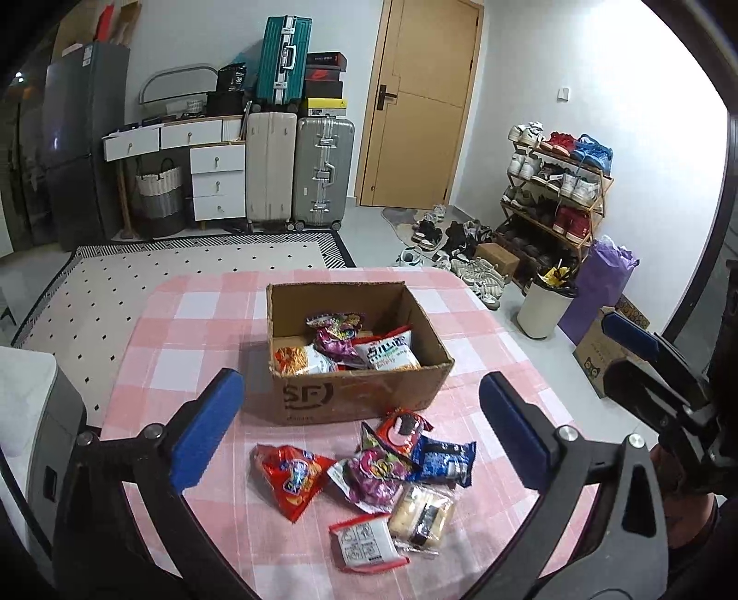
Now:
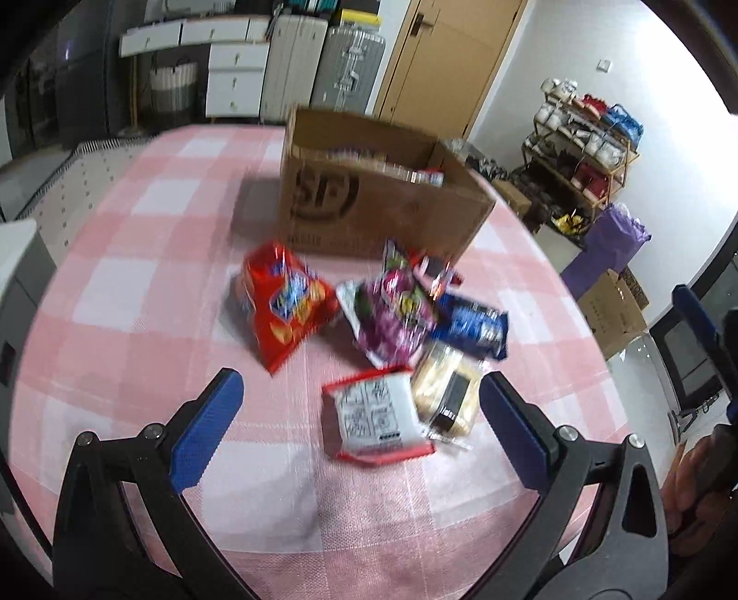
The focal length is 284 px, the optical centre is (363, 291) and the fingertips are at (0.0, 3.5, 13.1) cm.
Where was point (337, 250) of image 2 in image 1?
[327, 420]
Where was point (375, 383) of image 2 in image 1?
[362, 527]
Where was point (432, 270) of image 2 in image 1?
[405, 429]
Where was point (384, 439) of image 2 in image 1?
[372, 559]
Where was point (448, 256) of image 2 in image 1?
[422, 404]
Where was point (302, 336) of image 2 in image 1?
[310, 498]
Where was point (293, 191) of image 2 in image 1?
[283, 396]
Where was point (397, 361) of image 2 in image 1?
[380, 505]
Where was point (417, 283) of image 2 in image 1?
[389, 451]
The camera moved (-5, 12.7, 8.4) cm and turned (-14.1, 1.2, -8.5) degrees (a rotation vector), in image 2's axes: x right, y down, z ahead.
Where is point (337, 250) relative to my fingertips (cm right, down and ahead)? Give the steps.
Same point in image 1: (327, 420)
Lens distortion: too large to triangulate
Estimated depth: about 32.5 cm
Right of the camera = (x - centre x) * depth / focal length = (337 - 363) * 32.5 / 284 = -3.0 cm
Down from the camera = (y - centre y) * depth / focal length = (250 - 291) * 32.5 / 284 = -4.7 cm
From the fingertips = (right, down, depth) - fingertips = (-3.0, -4.7, 32.5) - (0.0, 3.5, 13.1) = (-3.0, -8.2, 19.4) cm
Would the fingertips close on that exact spot? no
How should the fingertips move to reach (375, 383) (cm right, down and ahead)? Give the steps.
Same point in image 1: (362, 527)
Lens distortion: too large to triangulate
Estimated depth: about 20.6 cm
Right of the camera: about 0.9 cm
Down from the camera: about 6.9 cm
From the fingertips = (right, down, depth) - fingertips = (0.9, 6.9, 20.6) - (0.0, 3.5, 13.1) = (0.9, 3.4, 7.5) cm
Would the fingertips close on that exact spot? no
